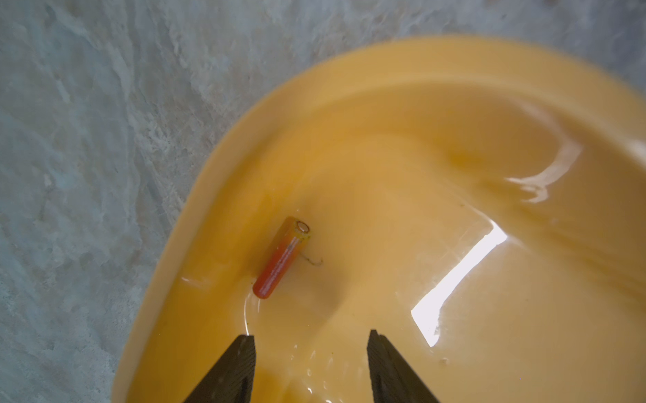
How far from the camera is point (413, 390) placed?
0.062 metres

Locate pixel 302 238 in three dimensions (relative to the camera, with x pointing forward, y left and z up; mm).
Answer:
(104, 10, -16)

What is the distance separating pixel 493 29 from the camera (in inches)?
3.19

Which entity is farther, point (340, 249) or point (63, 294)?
point (63, 294)

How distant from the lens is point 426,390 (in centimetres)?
6.2

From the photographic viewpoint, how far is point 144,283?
0.135 metres

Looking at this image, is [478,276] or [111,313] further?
[111,313]

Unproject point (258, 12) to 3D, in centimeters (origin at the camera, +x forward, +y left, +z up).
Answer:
(8.9, 2.4, 6.7)

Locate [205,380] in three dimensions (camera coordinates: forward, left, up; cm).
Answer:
(6.3, 3.4, -4.8)

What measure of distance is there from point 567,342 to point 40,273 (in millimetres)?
299

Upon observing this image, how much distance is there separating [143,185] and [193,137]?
0.130ft

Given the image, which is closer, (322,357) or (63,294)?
(322,357)

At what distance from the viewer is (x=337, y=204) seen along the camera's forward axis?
100 millimetres

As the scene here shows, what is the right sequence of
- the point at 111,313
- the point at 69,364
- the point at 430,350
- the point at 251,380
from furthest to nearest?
the point at 69,364, the point at 111,313, the point at 430,350, the point at 251,380

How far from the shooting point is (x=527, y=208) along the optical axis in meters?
0.086

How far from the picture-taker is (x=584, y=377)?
104 millimetres

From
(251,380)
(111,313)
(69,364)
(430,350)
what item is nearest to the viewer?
(251,380)

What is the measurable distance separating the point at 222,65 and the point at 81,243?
5.30 inches

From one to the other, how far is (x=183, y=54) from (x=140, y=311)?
5.68 inches

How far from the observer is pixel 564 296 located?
94 millimetres

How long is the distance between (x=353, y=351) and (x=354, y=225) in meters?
0.068

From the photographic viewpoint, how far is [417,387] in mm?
63

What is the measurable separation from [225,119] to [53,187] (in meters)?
0.113
